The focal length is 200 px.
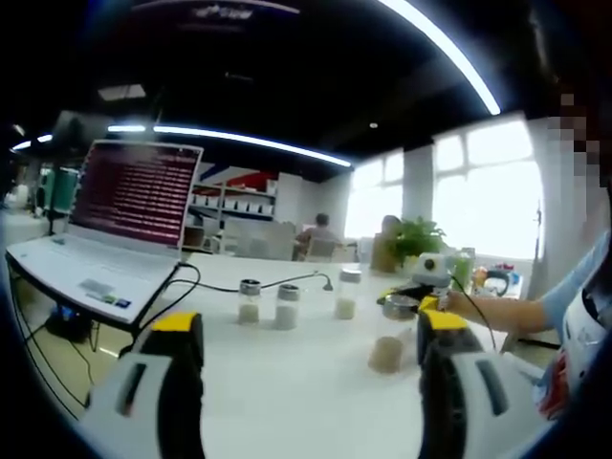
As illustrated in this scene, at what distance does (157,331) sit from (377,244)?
4.466 feet

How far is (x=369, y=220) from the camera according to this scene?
3.96 meters

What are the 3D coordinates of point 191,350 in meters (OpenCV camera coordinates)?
(-0.054, 0.055, 0.065)

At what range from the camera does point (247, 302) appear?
37.3 centimetres

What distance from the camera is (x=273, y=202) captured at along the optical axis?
5.31 m

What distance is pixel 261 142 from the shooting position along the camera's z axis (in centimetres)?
349.8

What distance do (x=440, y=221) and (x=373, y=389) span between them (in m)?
2.83

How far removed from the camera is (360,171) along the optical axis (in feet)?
14.46

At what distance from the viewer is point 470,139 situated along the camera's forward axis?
1892 mm

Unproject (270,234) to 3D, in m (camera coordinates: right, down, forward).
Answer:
(-0.362, 0.070, 1.714)

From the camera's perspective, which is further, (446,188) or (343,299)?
(446,188)

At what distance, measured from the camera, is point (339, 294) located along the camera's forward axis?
0.48 m

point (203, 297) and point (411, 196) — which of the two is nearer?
point (203, 297)

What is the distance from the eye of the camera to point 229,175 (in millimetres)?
4995

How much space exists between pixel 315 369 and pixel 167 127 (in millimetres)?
4050

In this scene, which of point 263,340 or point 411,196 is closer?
point 263,340

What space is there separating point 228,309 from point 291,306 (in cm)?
17.2
